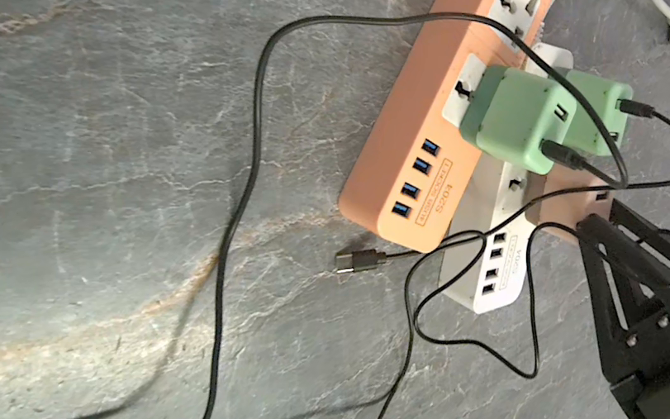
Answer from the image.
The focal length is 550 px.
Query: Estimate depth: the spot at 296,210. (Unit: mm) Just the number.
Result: 282
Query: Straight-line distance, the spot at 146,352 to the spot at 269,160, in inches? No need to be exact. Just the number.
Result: 3
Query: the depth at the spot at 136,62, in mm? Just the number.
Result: 224
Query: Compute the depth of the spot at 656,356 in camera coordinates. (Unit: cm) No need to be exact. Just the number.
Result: 23
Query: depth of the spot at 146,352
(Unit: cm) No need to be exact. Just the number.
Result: 27
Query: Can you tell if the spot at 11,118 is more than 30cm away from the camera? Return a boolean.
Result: False
